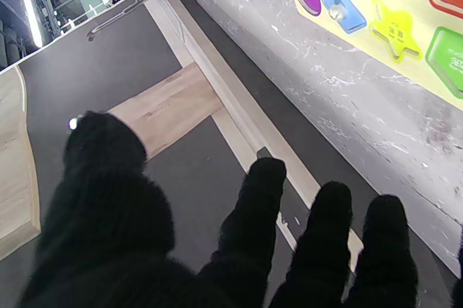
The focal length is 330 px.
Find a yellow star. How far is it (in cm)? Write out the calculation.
Position in the image: (392, 25)
Edge pixels: (386, 6), (402, 60)
Size in the image = sqrt((402 - 386)^2 + (60 - 6)^2) = 56 px
Actual size ≈ 4.1 cm
Distance from the camera = focal length * actual size / size in the image = 330 * 4.1 / 56 = 24.2 cm
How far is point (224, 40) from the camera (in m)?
0.822
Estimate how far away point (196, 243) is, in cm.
58.6
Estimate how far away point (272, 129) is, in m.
0.657
